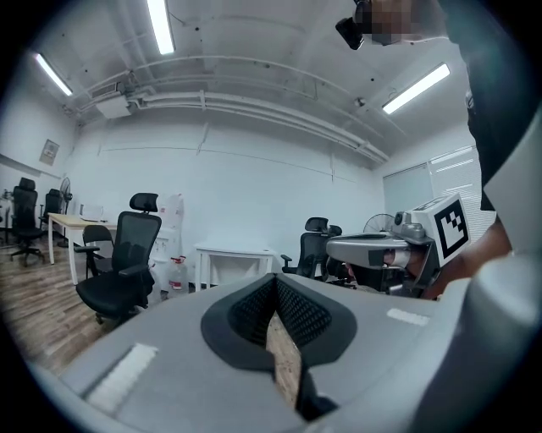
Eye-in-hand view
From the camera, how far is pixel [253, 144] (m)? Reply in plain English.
Along the camera's viewing axis, pixel [253, 144] is 1.9 metres out.
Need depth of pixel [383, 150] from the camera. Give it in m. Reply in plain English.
Measured from the camera, pixel [383, 150] is 2.2 metres away.
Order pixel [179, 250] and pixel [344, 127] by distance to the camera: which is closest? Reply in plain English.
In the depth comparison of pixel [179, 250] and pixel [344, 127], the closer one is pixel [179, 250].
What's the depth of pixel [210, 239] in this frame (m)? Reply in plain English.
Pixel [210, 239] is at a depth of 1.6 metres.
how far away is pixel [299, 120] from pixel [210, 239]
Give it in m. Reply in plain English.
Measured in 3D, the distance from pixel [210, 239] to pixel [299, 120] is 2.1 metres.
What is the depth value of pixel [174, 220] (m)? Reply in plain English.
From where the picture was taken, pixel [174, 220] is about 1.5 metres away.
